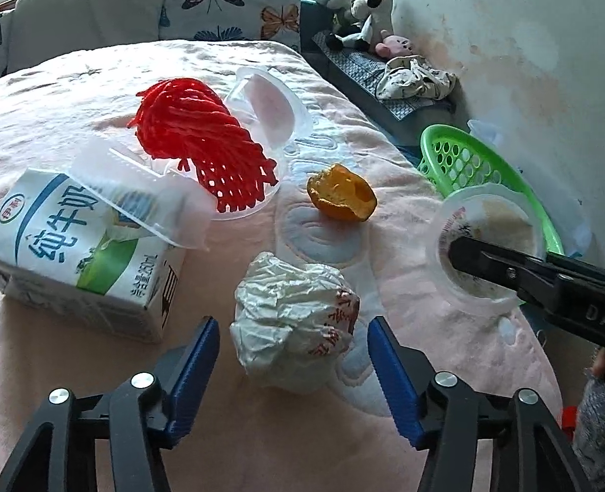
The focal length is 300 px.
Camera distance of the spot at pixel (257,52)?
[A] 402 mm
[B] 862 mm
[A]
what's the real distance the spot at pixel (529,367) to the spot at pixel (513,253)
[A] 70 mm
[B] 236 mm
[C] 128 mm
[C]
In the actual world, the spot at pixel (249,480) is how far from the spot at pixel (257,52)?
[A] 733 mm
[B] 509 mm
[B]
Which of the spot at pixel (302,448) and the spot at pixel (92,288) is the camera farther from?
[A] the spot at pixel (92,288)
[B] the spot at pixel (302,448)
[B]
The spot at pixel (249,480) or the spot at pixel (513,253), which one's closer?
[A] the spot at pixel (513,253)
[B] the spot at pixel (249,480)
[B]
What distance is the spot at pixel (529,367) from the camera at?
[A] 274 mm
[B] 172 mm
[B]
Judge whether the spot at pixel (102,371) lies more than 60 mm away from the camera.
[A] No
[B] Yes
[B]
How far from the spot at pixel (302,448) is the spot at pixel (92,288)?
[A] 228 mm
[B] 467 mm
[C] 111 mm
[C]
